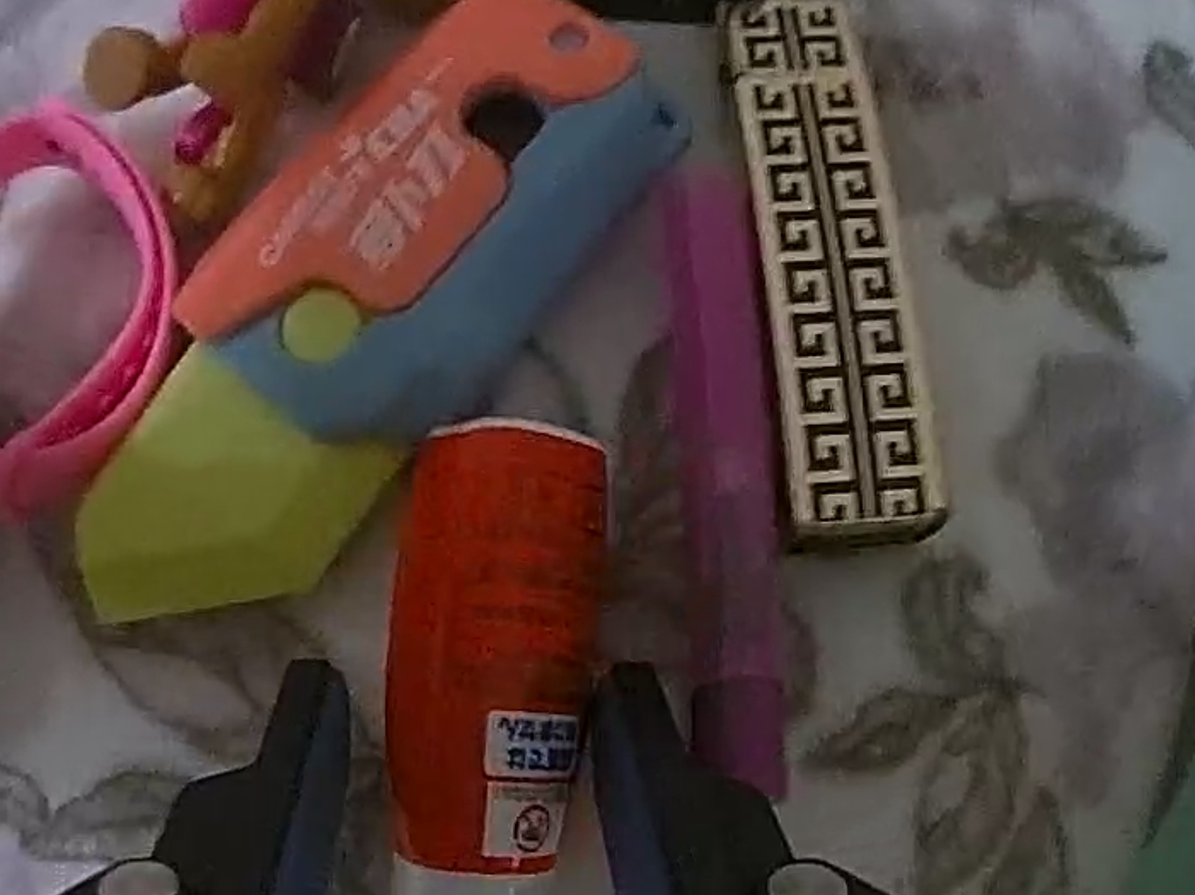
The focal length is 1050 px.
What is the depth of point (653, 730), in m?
0.103
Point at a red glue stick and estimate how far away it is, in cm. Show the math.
Location: (493, 681)
Opposite edges: (384, 723), (583, 740)
Size in the image = √((583 − 384)² + (740 − 723)²) = 200 px
Actual size ≈ 2.2 cm
Distance = focal length × actual size / size in the image = 1050 × 2.2 / 200 = 11.6 cm
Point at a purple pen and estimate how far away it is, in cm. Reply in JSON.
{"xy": [723, 459], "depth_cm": 12.3}
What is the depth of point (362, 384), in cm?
13.2
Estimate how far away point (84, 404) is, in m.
0.144
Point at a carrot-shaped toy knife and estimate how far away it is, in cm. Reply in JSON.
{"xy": [374, 288], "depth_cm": 13.3}
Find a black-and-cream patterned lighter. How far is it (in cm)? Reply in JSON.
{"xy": [842, 271], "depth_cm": 12.8}
